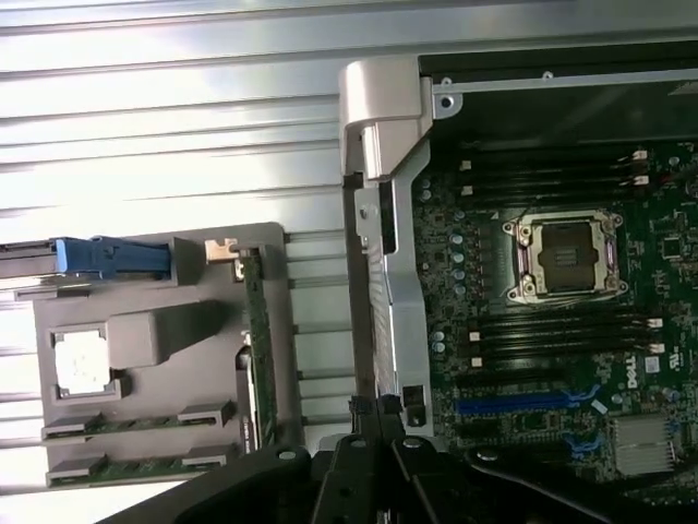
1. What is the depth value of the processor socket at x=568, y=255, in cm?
That's 35.5 cm.
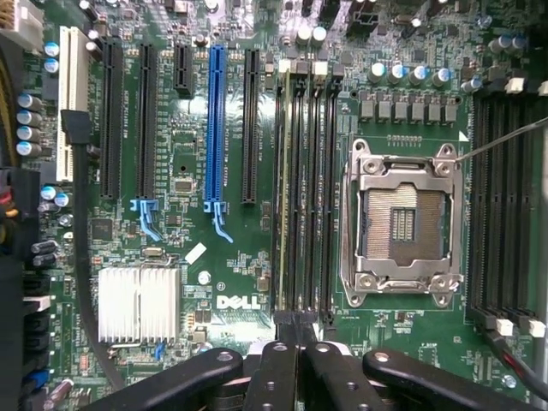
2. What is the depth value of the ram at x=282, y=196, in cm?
That's 20.3 cm.
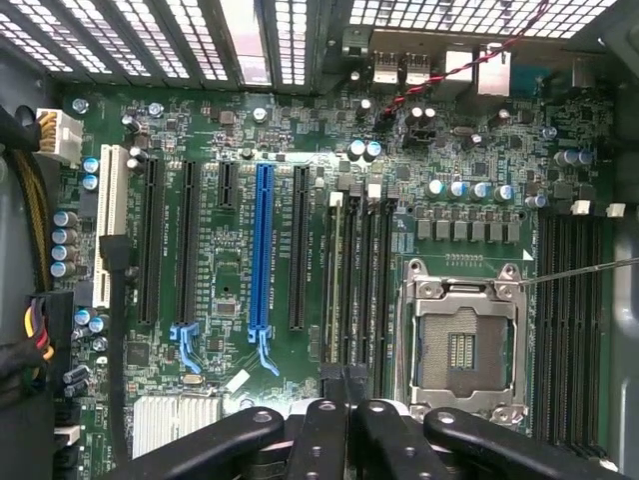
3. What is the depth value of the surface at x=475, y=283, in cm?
That's 22.4 cm.
